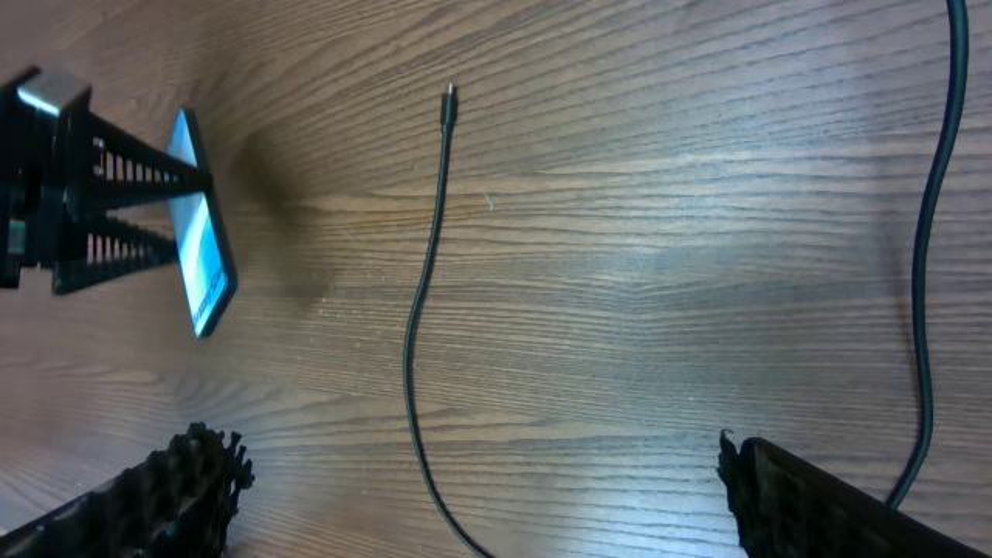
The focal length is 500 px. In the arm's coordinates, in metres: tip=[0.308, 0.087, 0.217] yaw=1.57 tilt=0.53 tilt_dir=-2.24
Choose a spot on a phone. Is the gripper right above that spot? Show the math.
Phone: at (202, 237)
Going straight down, the gripper lands at: (652, 299)
Error right in the image: about -0.273 m
Error up in the image: about 0.033 m
Image right, in the arm's axes = (cos(yaw), sin(yaw)) = (cos(1.57), sin(1.57)) = (0.001, 1.000)
Image up, in the arm's axes = (-sin(yaw), cos(yaw)) = (-1.000, 0.001)
Move = error right * image right + error up * image up = -0.273 * (0.001, 1.000) + 0.033 * (-1.000, 0.001) = (-0.033, -0.273) m
New position = tip + move = (0.308, 0.087) + (-0.033, -0.273) = (0.275, -0.186) m
Distance to move = sqrt((-0.033)^2 + (-0.273)^2) = 0.275 m
Lined up (within 0.02 m)? 0.275 >= 0.02, so no
